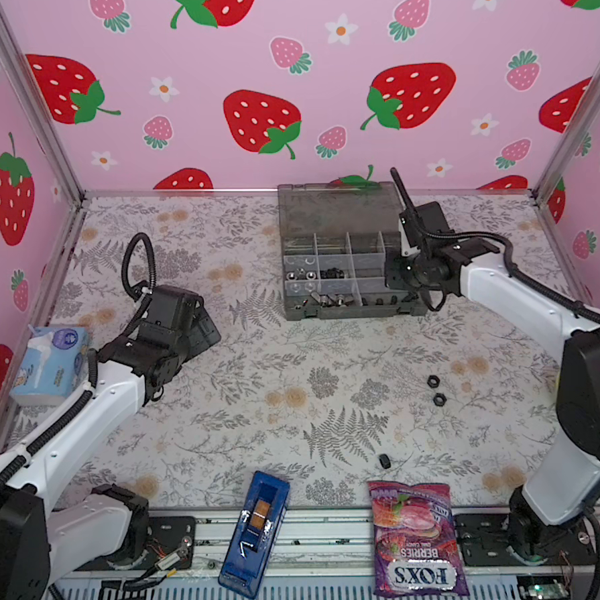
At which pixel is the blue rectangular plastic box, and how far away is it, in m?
(261, 513), 0.716 m
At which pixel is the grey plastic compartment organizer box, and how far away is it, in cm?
(316, 222), 117.0 cm
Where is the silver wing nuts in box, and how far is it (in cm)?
(326, 302), 102.0 cm
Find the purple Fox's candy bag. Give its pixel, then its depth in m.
(413, 539), 0.735 m
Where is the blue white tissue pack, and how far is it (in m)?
(47, 369), 0.867 m
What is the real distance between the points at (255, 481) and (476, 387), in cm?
44.8
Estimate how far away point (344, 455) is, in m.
0.842
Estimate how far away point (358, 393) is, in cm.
91.1
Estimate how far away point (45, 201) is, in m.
1.147
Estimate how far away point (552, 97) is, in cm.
107.2
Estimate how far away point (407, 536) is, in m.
0.737
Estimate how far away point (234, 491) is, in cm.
80.6
